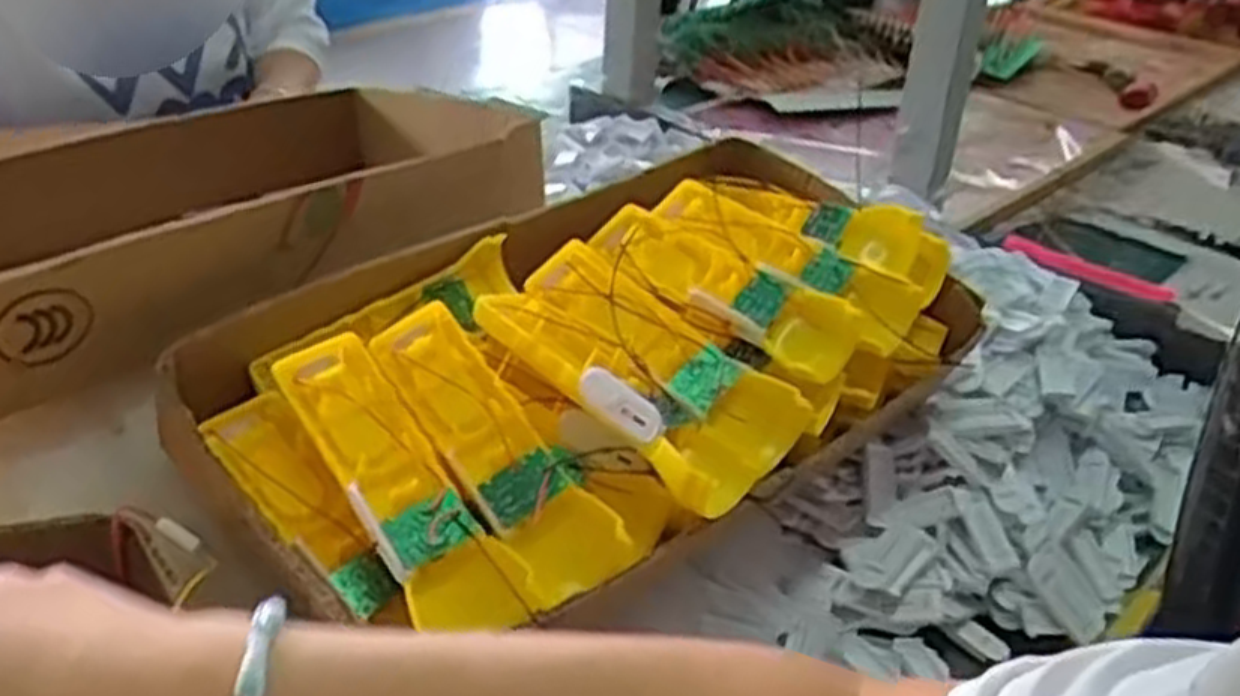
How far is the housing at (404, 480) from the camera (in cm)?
49.4
